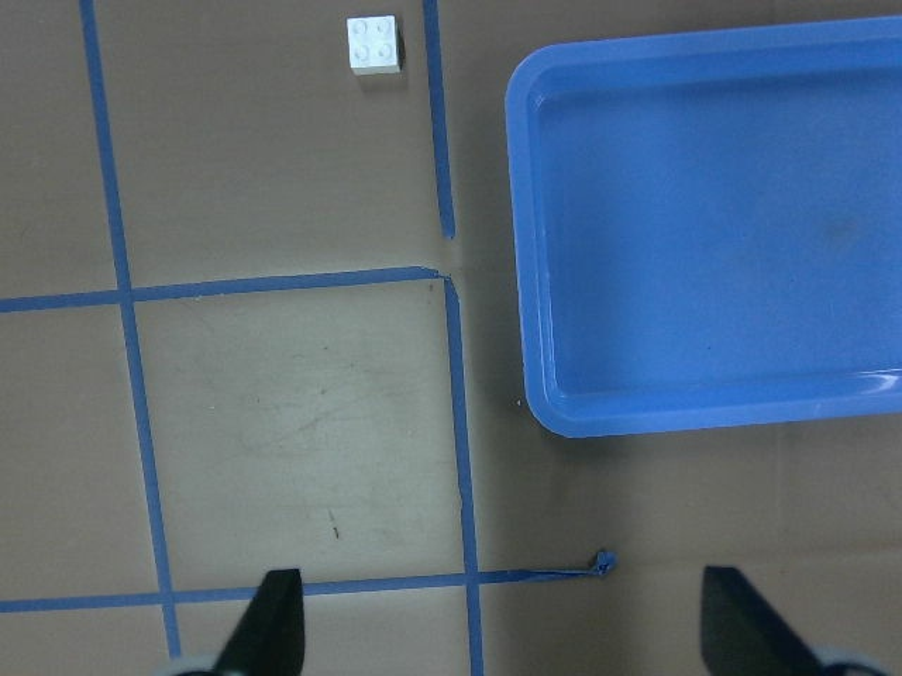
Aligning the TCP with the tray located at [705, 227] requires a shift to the right.
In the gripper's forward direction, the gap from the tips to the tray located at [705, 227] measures 0.32 m.
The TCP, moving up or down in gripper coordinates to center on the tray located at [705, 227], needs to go 0.11 m up.
